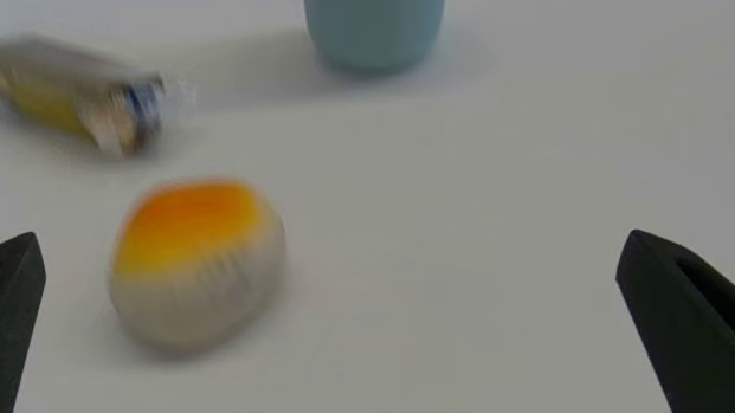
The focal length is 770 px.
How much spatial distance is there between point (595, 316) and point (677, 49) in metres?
0.19

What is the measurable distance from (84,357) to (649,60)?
29.0cm

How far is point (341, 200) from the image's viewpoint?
0.32 metres

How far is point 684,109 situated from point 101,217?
256 millimetres

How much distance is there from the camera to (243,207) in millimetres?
262

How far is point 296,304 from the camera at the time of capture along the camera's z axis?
273 millimetres

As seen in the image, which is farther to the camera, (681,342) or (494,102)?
(494,102)

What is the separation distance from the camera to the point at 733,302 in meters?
0.10

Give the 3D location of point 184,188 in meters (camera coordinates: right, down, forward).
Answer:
(-0.066, -0.006, 0.271)

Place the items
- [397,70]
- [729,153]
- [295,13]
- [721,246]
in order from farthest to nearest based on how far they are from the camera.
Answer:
[295,13] → [397,70] → [729,153] → [721,246]

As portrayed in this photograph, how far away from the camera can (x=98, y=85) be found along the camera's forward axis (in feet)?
1.09

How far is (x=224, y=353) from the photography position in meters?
0.26

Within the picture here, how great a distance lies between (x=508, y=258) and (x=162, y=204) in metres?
0.13

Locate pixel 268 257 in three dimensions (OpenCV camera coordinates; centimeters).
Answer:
(-3.5, 1.8, 26.0)

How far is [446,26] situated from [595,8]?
0.08 m

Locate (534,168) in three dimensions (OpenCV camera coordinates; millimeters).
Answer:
(67, -15, 326)

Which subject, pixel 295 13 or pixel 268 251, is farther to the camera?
pixel 295 13

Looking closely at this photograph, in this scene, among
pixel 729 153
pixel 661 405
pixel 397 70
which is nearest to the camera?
pixel 661 405

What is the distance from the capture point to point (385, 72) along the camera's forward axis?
1.283ft

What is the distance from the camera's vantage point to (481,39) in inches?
16.23

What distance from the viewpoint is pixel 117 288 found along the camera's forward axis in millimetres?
250

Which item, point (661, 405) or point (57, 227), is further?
point (57, 227)

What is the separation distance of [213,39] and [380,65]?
0.11 m
